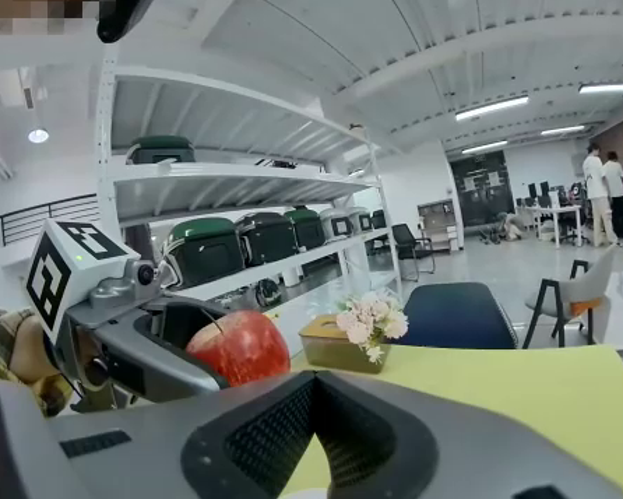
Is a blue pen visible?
no
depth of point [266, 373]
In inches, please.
approx. 4.3 inches
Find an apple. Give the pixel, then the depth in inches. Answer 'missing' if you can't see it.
[238, 345], 4.3 inches
